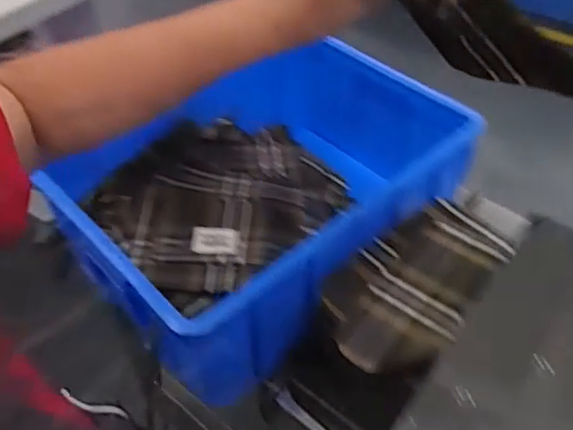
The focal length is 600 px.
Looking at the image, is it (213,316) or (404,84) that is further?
(404,84)

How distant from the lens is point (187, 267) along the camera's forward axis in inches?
33.08

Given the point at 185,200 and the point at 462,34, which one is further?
the point at 185,200

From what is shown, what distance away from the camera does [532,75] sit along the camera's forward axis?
1.609 ft

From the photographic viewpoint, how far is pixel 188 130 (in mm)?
893

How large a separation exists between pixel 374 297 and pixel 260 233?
0.814 feet

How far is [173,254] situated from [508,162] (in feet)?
4.309

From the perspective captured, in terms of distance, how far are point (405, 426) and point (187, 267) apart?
54.8cm

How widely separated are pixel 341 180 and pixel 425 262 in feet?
1.128

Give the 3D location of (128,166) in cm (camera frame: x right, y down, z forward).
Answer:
(-22.7, -7.0, 86.5)

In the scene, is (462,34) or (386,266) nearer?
(462,34)

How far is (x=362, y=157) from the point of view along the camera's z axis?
3.427 ft

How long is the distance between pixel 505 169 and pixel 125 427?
1.556m

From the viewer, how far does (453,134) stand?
851 mm

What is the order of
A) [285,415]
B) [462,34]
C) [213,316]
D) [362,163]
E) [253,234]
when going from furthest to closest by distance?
1. [362,163]
2. [253,234]
3. [285,415]
4. [213,316]
5. [462,34]

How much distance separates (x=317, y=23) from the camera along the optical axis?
1.523ft

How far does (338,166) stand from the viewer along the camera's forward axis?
1.068 metres

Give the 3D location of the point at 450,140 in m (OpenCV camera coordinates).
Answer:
(0.234, -0.106, 0.856)

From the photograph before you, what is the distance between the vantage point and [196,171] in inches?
36.72

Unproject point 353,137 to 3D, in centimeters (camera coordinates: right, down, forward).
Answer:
(11.6, -13.3, 103.6)

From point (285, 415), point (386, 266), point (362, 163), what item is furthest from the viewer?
point (362, 163)

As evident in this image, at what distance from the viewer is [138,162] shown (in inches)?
34.31

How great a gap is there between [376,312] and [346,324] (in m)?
0.040
